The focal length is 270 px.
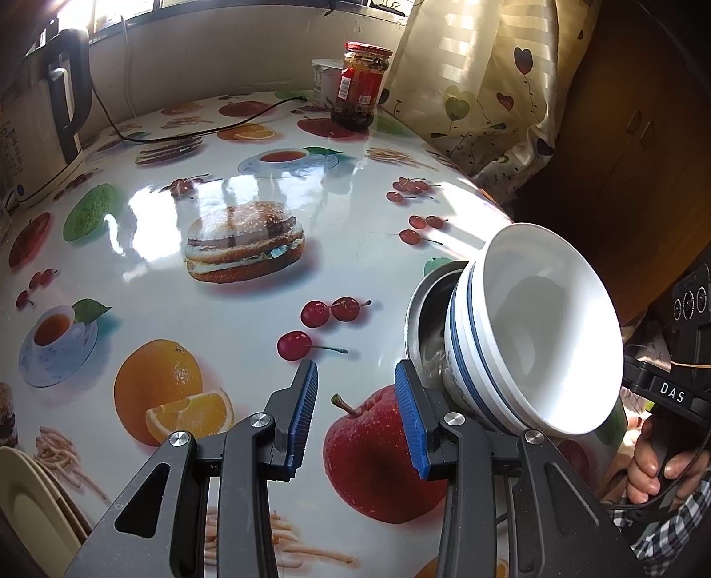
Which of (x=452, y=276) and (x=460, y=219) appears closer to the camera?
(x=452, y=276)

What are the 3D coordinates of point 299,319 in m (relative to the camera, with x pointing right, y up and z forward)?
(-0.034, -0.014, 0.168)

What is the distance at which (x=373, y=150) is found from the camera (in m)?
0.316

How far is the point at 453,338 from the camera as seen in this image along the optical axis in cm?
11.0

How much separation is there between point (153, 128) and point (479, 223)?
19.22 inches

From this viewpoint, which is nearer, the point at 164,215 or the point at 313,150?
the point at 164,215

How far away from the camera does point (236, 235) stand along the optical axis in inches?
7.63

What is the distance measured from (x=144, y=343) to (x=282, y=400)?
11.6cm

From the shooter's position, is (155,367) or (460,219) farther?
(460,219)

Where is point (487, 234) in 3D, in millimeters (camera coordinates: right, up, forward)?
(145, 69, 265)

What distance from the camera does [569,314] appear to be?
133 millimetres

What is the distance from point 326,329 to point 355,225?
0.101 m

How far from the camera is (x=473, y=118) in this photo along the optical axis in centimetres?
42.7

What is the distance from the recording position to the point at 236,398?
133 mm

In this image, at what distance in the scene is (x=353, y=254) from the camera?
207mm

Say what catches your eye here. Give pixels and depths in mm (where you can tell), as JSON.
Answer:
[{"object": "red-lidded jar", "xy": [362, 85], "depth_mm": 288}, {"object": "steel bowl", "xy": [427, 311], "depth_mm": 150}, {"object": "white tub", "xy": [327, 87], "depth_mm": 339}, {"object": "fruit-print table", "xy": [222, 178], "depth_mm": 229}, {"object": "kettle", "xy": [40, 129]}, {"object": "curtain", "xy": [480, 98]}]

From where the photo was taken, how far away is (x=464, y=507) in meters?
0.043

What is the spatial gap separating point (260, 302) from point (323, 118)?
33.5cm
